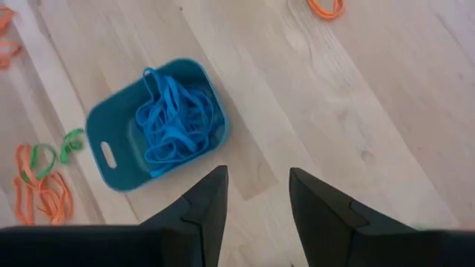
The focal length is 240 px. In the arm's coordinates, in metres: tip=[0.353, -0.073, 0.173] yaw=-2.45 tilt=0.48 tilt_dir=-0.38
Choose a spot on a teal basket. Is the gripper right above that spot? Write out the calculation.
Teal basket: pixel (113, 129)
Where the gripper would land: (283, 159)
Error right in the image ≈ -0.207 m
Error up in the image ≈ 0.036 m
Image right, in the arm's axes = (cos(yaw), sin(yaw)) = (cos(-2.45), sin(-2.45)) = (-0.770, -0.638)
Image up, in the arm's axes = (-sin(yaw), cos(yaw)) = (0.638, -0.770)
Move = error right · image right + error up · image up = -0.207 · (-0.770, -0.638) + 0.036 · (0.638, -0.770) = (0.182, 0.104) m
Goal = tip + move = (0.353, -0.073) + (0.182, 0.104) = (0.535, 0.031) m
Length of the move = √(0.182² + 0.104²) = 0.210 m
Lined up (within 0.02 m)? 0.210 ≥ 0.02, so no
